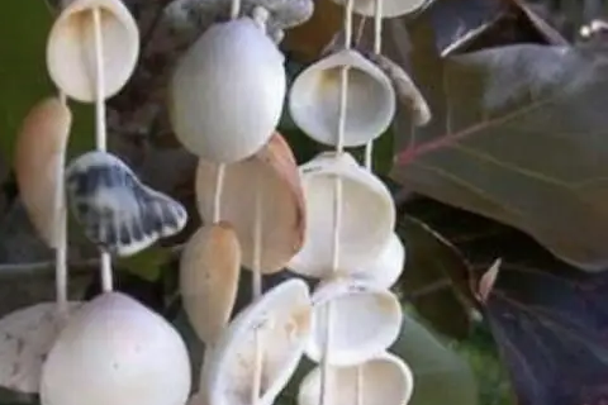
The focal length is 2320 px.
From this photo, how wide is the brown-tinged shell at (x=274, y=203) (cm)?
2.9 cm or so.
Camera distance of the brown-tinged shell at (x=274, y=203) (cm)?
It's roughly 60.5 cm from the lens.
